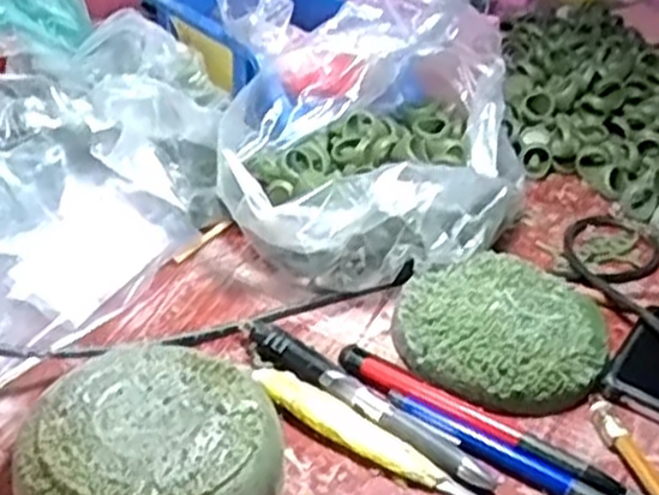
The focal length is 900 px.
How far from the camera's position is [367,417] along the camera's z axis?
0.41 metres

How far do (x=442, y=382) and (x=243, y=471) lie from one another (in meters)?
0.12

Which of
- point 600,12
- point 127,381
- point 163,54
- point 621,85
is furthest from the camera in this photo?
point 600,12

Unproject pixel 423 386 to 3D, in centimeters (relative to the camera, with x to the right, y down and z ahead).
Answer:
(4.4, 6.6, 42.8)

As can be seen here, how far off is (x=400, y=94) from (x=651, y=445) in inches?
11.76

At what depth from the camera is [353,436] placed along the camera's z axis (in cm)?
40.1

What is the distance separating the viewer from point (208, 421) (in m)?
0.36

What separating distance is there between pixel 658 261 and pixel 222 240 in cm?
26.4

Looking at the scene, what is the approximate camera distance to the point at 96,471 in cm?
33.9

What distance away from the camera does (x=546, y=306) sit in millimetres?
464

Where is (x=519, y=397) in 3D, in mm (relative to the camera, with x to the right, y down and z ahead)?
(89, 70, 424)

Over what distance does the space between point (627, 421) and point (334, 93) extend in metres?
0.26

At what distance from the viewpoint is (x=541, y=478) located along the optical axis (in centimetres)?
39.1

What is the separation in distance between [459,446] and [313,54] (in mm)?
272

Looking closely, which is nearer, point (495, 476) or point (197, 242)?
point (495, 476)

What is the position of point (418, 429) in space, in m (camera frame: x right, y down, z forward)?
(0.040, 0.082, 0.404)

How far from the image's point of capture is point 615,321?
497 mm

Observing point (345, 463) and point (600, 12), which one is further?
point (600, 12)

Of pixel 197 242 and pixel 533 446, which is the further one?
pixel 197 242

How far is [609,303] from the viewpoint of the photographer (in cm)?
50.2

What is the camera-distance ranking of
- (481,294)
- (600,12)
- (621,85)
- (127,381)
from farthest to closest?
(600,12) > (621,85) > (481,294) > (127,381)

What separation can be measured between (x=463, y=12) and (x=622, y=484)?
12.21 inches

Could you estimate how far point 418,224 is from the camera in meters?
0.48
